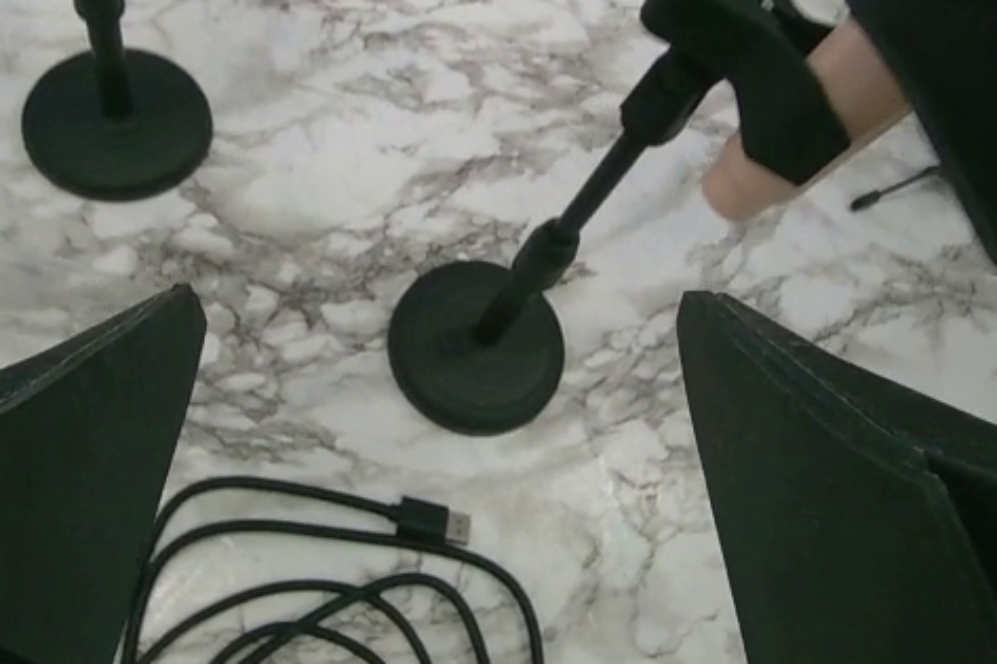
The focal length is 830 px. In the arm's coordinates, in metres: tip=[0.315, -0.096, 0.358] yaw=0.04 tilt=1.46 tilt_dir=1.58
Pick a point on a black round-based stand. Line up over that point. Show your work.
Black round-based stand: at (98, 157)
Going straight down, the gripper lands at: (293, 595)
Error right in the image ~ -0.145 m
Error up in the image ~ 0.229 m
Image right, in the arm's axes = (cos(yaw), sin(yaw)) = (cos(0.04), sin(0.04)) = (0.999, 0.040)
Image up, in the arm's axes = (-sin(yaw), cos(yaw)) = (-0.040, 0.999)
Move = error right * image right + error up * image up = -0.145 * (0.999, 0.040) + 0.229 * (-0.040, 0.999) = (-0.154, 0.223) m
Goal = tip + move = (0.315, -0.096) + (-0.154, 0.223) = (0.161, 0.127) m
Length of the move = sqrt((-0.154)**2 + 0.223**2) = 0.271 m
Lined up before the move (within 0.02 m)? 0.271 >= 0.02, so no
